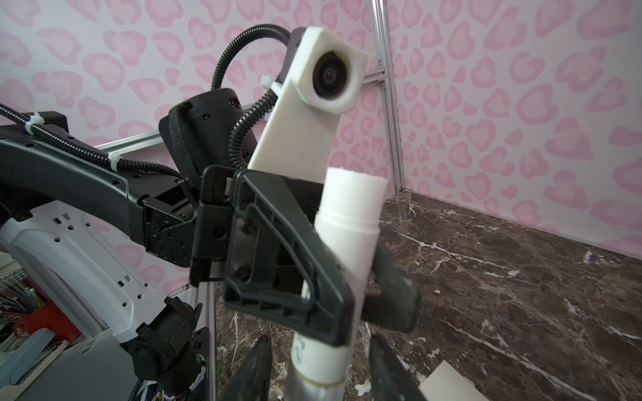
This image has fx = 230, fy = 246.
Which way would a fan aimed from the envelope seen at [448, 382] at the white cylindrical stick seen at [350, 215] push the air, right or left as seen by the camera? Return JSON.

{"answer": "left"}

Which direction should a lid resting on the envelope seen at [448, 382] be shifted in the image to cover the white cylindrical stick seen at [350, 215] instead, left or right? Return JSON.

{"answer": "left"}

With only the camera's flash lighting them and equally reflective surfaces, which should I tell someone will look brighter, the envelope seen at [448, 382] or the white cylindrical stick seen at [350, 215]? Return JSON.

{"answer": "the white cylindrical stick"}

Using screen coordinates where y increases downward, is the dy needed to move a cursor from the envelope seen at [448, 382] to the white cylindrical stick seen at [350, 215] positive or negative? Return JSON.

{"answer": "negative"}

